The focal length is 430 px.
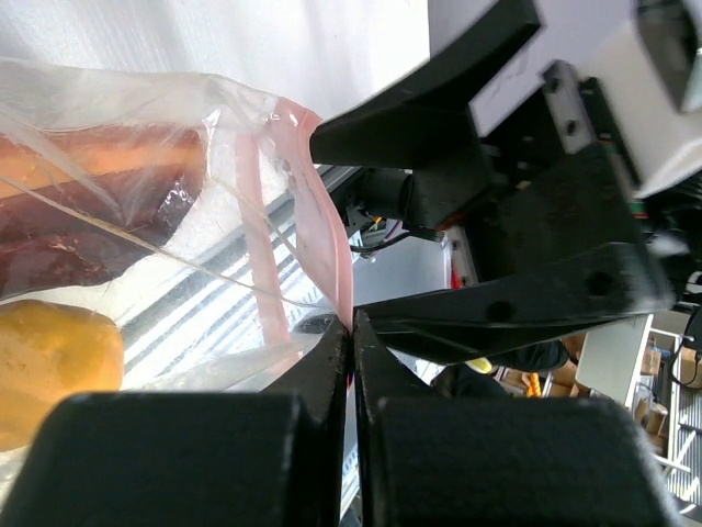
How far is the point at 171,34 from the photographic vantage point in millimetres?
312

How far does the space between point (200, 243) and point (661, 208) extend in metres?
0.33

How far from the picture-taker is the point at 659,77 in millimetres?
140

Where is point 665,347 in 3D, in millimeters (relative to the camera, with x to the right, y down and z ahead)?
(2893, 751, 3951)

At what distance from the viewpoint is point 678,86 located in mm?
134

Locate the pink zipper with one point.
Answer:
[328, 236]

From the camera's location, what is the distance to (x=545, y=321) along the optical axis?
0.15m

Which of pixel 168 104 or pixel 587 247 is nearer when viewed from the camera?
pixel 587 247

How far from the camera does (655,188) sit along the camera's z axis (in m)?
0.15

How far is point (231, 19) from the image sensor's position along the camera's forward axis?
1.152 ft

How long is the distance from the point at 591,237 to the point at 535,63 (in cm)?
62.6

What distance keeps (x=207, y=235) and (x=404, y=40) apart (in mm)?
405

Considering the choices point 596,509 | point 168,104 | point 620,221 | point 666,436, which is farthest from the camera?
point 666,436

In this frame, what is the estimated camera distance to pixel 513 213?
0.19 meters

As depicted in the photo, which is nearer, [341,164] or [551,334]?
[551,334]

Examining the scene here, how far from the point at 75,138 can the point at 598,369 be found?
1145 millimetres

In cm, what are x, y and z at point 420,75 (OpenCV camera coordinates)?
(2.9, -8.5, 19.0)

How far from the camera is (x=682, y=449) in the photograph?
11.259 feet
